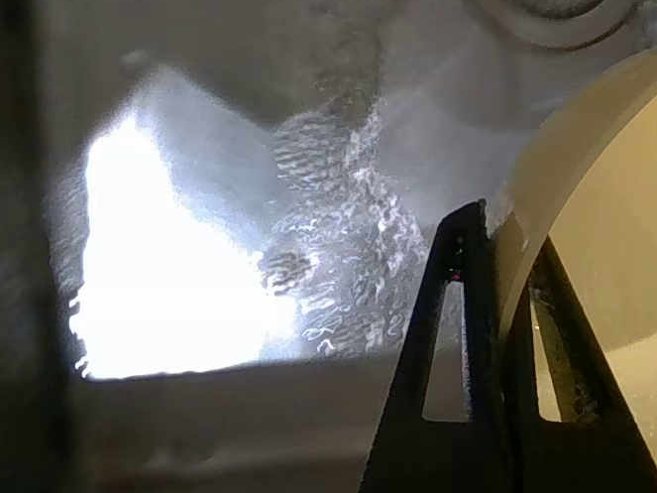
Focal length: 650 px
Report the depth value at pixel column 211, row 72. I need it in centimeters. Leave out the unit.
31.1

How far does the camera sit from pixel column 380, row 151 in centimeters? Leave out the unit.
32.5

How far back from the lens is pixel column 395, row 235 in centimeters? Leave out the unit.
33.0

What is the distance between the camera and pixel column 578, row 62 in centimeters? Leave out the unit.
33.3

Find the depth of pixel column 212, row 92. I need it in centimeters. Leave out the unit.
31.1

